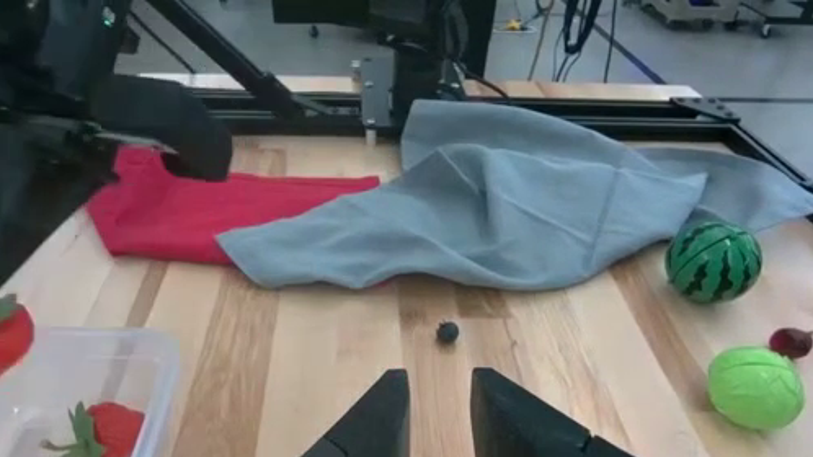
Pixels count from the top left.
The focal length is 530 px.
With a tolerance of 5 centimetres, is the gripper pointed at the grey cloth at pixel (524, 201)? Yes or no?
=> No
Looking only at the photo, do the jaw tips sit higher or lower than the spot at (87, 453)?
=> Higher
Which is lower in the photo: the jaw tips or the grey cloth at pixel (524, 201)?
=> The jaw tips
